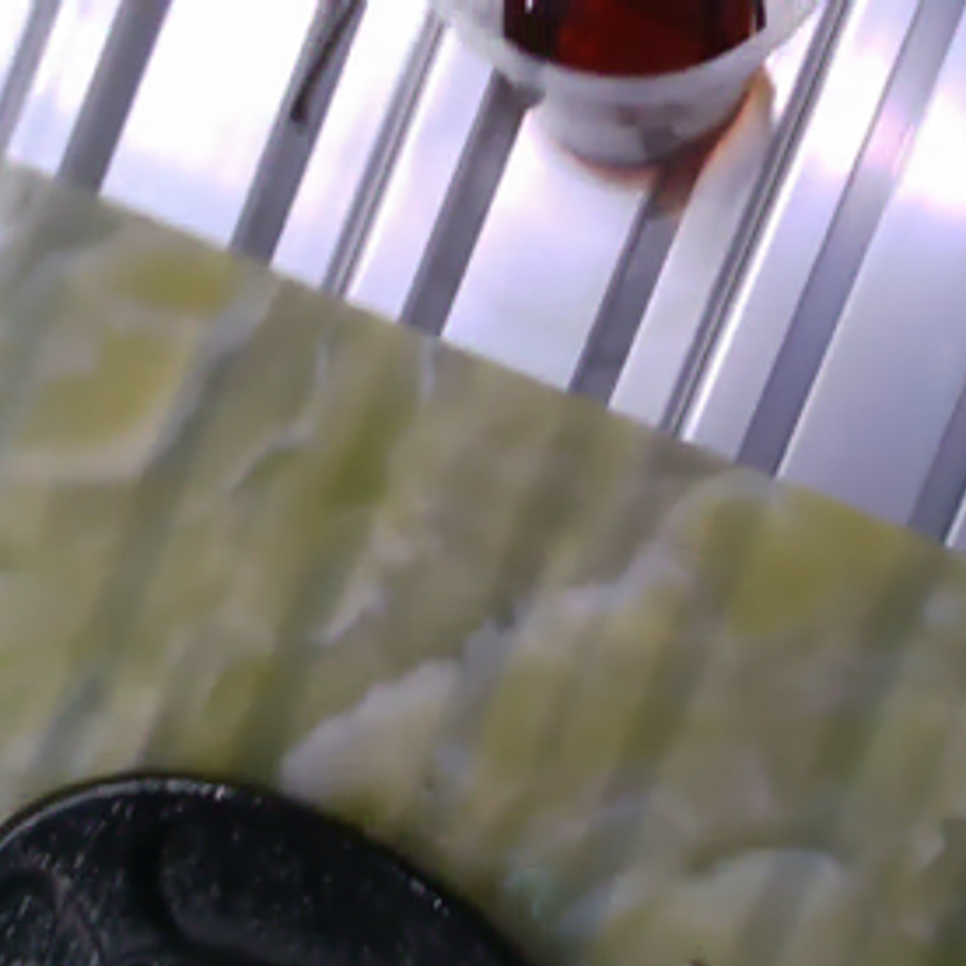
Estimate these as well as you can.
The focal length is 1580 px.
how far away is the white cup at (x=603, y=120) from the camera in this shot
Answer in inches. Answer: Around 11.8 inches
